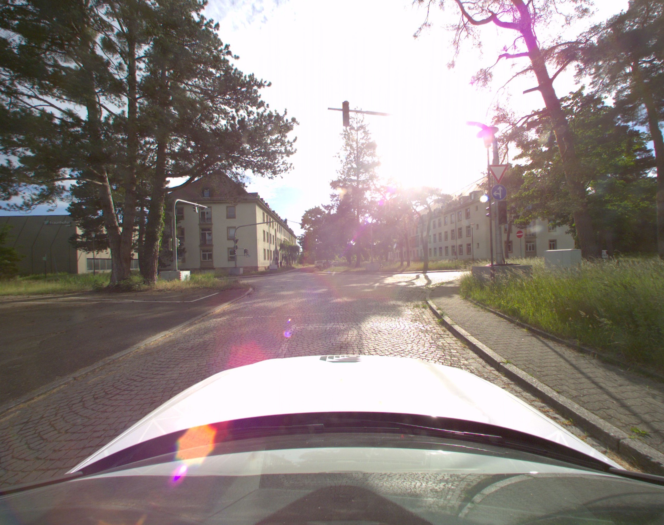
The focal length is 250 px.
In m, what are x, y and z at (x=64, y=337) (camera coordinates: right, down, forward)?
(-5.93, 1.64, 5.41)

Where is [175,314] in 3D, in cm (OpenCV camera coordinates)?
(-502, 165, 774)

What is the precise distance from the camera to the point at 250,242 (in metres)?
41.5

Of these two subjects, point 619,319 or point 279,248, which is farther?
point 279,248

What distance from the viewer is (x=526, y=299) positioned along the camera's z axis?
6.06m

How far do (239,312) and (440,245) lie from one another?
2395 inches

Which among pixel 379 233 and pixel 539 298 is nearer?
pixel 539 298

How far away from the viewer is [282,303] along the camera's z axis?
9106 millimetres

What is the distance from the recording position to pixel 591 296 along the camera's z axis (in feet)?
14.5

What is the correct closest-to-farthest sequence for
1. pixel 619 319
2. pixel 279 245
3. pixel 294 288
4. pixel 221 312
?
pixel 619 319, pixel 221 312, pixel 294 288, pixel 279 245

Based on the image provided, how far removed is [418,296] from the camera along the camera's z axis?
1035 centimetres

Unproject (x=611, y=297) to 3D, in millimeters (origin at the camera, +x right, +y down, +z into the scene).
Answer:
(4235, 558, 3833)

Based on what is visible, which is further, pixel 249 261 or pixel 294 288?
pixel 249 261

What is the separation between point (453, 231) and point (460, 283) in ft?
167

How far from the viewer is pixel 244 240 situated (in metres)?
41.4

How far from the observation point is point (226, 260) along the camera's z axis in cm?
4123

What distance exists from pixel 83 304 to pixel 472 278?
1530 cm

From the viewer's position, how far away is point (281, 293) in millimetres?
12146

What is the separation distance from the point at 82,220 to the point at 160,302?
35.6 m

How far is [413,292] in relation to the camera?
11.6m

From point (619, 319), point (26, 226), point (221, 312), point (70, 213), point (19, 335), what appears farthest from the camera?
point (26, 226)

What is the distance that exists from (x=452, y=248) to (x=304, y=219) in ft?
110

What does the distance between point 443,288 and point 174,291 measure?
13979mm
